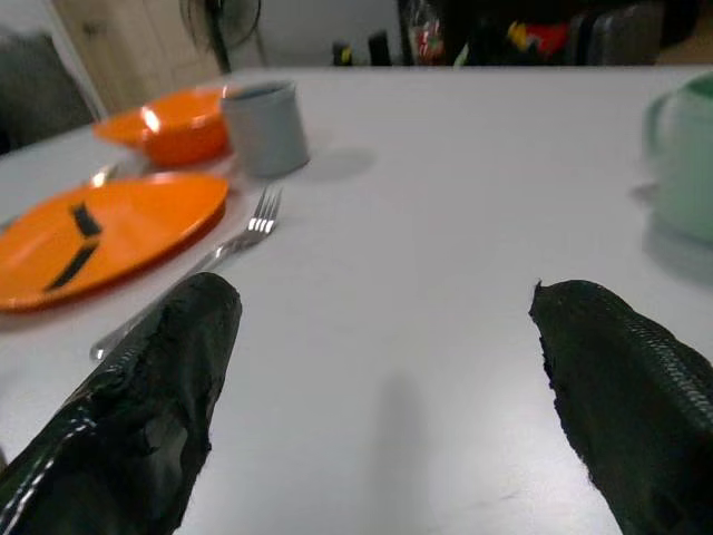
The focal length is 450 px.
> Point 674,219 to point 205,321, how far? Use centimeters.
That's roughly 27.8 centimeters.
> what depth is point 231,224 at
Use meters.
Somewhere near 0.390 meters.
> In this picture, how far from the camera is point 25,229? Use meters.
Roughly 0.435 meters.
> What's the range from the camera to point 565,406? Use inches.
It's 3.5 inches away.
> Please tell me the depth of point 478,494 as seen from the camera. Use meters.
0.168 meters from the camera.
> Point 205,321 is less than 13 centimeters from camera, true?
Yes.
